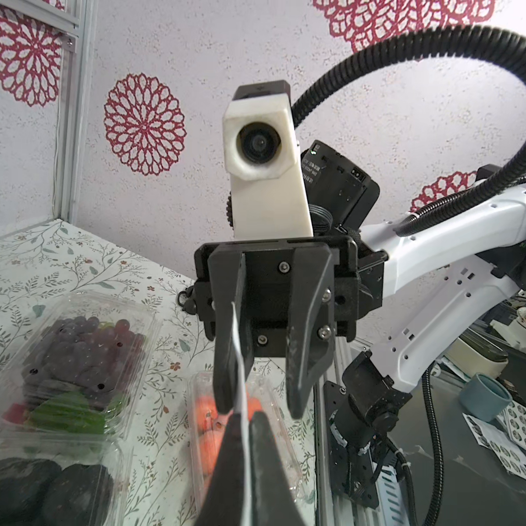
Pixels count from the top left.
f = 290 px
[request] Is the dark purple fruit box at (x=86, y=346) leftward or rightward of the gripper?
[reply] left
[request] What distance along the pointing axis separates the jaws from the dark purple fruit box at (x=86, y=346) (m)? Number only.
[reply] 0.229
